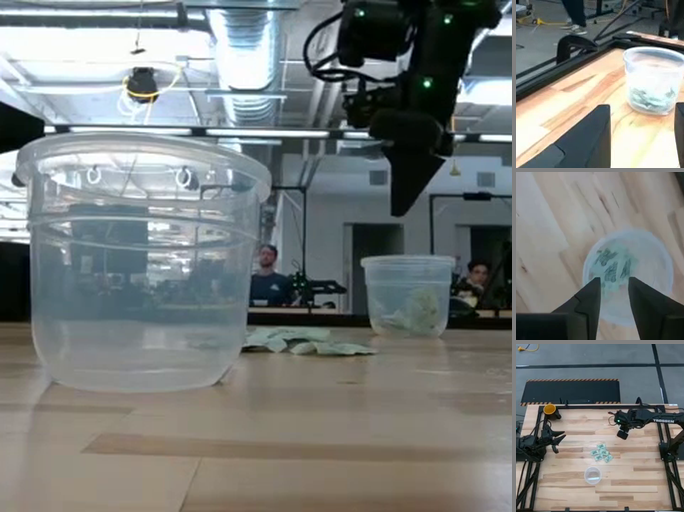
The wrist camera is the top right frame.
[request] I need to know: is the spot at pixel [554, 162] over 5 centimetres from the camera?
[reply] yes
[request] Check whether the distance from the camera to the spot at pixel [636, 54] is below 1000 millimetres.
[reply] yes
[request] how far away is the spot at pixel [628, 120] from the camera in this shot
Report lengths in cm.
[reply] The spot at pixel [628, 120] is at a depth of 49.3 centimetres.
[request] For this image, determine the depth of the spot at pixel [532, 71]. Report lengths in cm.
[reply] From the lens, the spot at pixel [532, 71] is about 274.5 centimetres away.
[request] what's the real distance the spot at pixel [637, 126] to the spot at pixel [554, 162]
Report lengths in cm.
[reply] The spot at pixel [554, 162] lies at a distance from the spot at pixel [637, 126] of about 41.9 centimetres.
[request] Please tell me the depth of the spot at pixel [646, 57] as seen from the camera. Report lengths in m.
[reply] From the viewpoint of this photo, the spot at pixel [646, 57] is 0.539 metres away.
